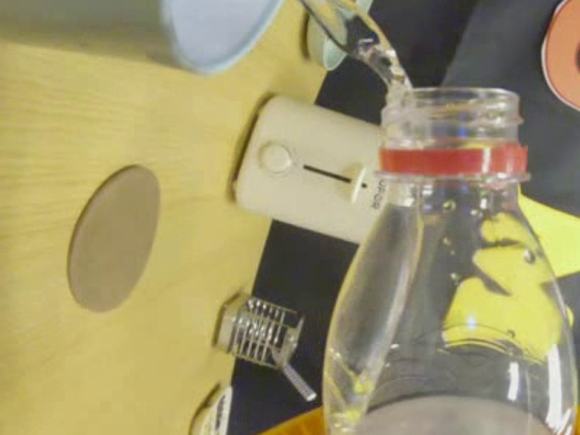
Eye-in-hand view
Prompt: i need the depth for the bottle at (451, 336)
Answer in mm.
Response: About 85 millimeters.

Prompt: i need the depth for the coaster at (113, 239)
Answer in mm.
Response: About 274 millimeters.

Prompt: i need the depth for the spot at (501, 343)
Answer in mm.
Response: About 82 millimeters.

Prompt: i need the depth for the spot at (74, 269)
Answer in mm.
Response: About 241 millimeters.

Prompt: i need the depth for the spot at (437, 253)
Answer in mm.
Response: About 88 millimeters.

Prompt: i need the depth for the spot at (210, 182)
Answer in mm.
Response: About 405 millimeters.

